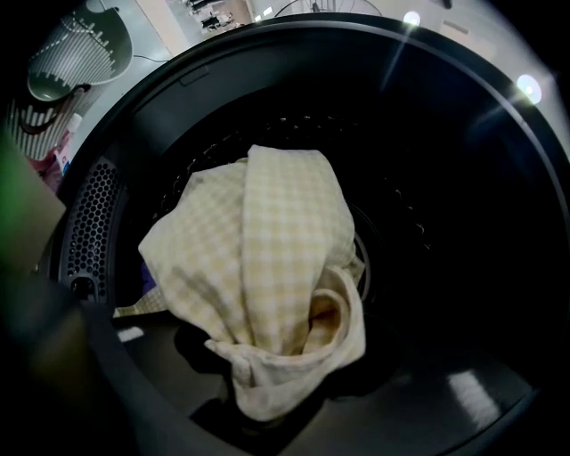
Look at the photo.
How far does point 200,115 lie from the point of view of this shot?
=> Close to 18.4 cm.
